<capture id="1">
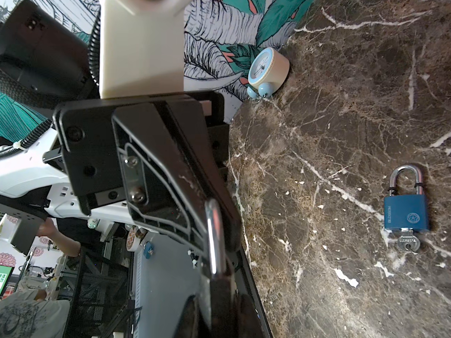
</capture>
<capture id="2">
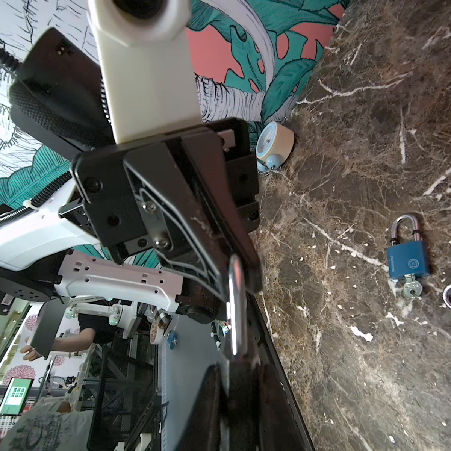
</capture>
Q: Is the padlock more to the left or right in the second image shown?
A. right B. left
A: A
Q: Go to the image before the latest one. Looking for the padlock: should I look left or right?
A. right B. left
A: A
